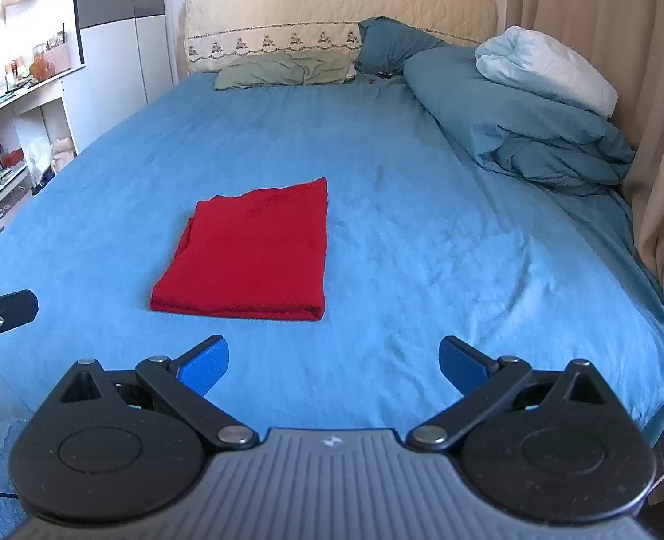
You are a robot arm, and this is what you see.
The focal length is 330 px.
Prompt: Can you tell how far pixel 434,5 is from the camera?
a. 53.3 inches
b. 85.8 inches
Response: a.

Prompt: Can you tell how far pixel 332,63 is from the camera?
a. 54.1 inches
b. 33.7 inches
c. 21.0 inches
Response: a.

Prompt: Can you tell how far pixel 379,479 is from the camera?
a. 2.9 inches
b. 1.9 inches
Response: b.

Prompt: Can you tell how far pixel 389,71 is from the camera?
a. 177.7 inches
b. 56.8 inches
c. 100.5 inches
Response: b.

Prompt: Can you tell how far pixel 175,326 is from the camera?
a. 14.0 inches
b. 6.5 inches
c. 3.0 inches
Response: a.

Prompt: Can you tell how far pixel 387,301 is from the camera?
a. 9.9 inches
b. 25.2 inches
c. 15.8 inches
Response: c.

